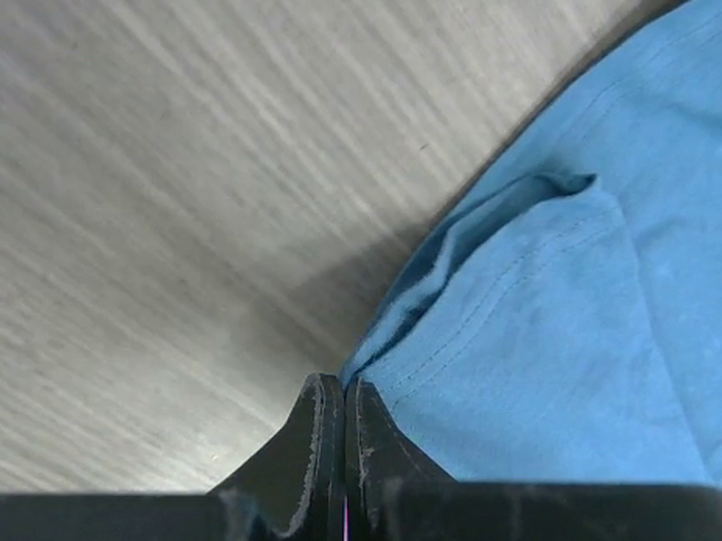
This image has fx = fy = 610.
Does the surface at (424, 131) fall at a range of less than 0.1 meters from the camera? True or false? False
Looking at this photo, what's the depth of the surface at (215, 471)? 0.176 meters
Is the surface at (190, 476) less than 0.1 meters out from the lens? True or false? False
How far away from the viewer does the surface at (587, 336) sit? 0.219 meters
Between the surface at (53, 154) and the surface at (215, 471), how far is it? 0.097 meters
